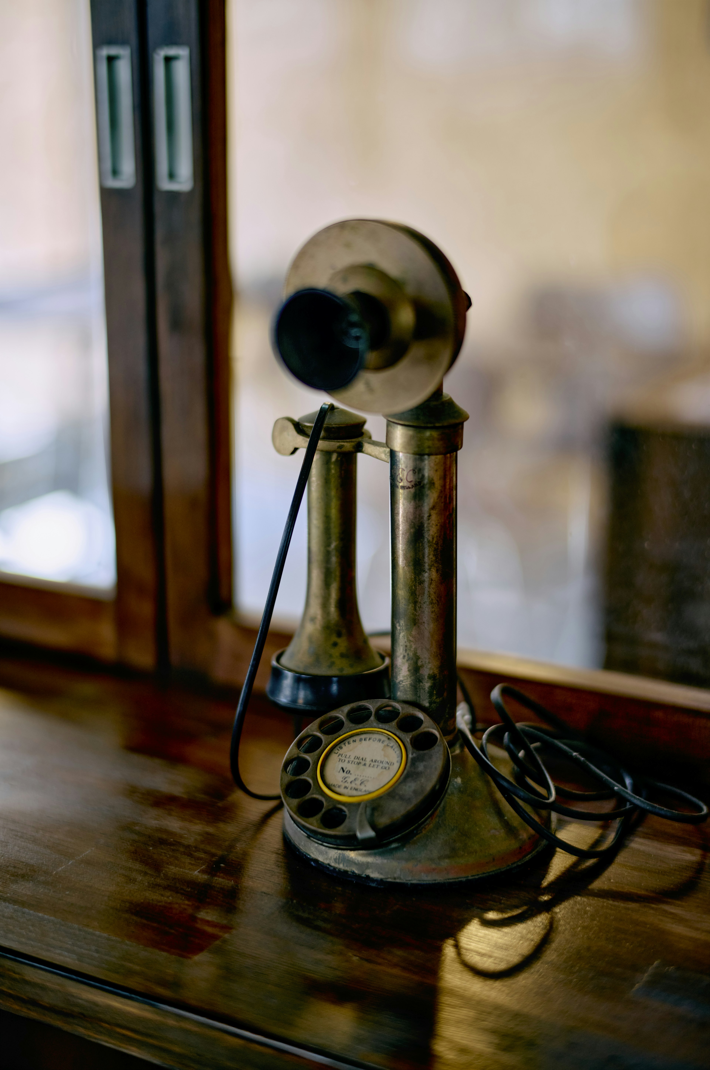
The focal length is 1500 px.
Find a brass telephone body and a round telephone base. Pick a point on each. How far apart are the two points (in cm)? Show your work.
Brass telephone body: pixel (407, 728), depth ≈ 69.3 cm
Round telephone base: pixel (442, 838), depth ≈ 66.8 cm
Offset in the image plane ≈ 4.8 cm
Depth offset = 69.3 − 66.8 = 2.5 cm
Straight-line distance = √(offset in the image plane² + depth offset²) = √(4.8² + 2.5²) = 5.4 cm
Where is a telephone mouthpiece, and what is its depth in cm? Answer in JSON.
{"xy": [321, 338], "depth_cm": 62.7}
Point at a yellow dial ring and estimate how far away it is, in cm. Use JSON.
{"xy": [369, 794], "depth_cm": 67.0}
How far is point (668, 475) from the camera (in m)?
0.794
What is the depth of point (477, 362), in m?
0.831
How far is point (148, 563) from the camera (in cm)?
91.8
